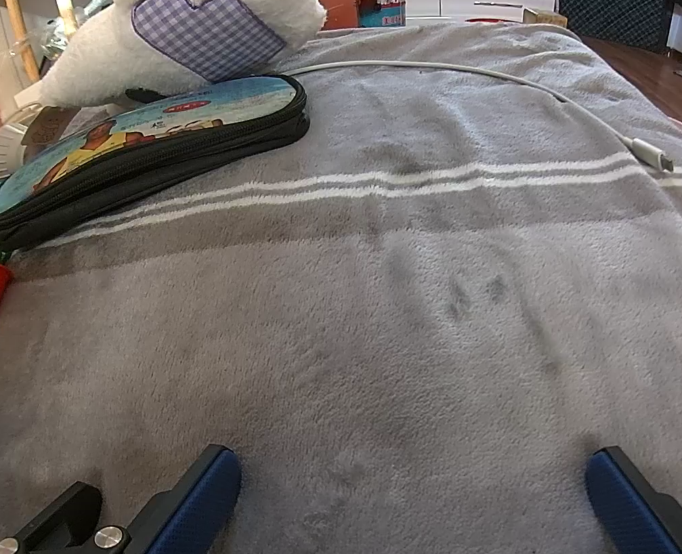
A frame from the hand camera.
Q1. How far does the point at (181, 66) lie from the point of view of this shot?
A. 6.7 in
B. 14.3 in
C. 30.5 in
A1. B

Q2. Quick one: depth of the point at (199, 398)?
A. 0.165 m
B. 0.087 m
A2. A

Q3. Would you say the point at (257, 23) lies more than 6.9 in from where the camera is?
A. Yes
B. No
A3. A

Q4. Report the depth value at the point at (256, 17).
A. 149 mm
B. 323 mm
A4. B

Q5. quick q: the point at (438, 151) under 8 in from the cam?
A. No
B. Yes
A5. A

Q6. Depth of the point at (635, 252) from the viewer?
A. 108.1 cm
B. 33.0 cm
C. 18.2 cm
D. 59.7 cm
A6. C

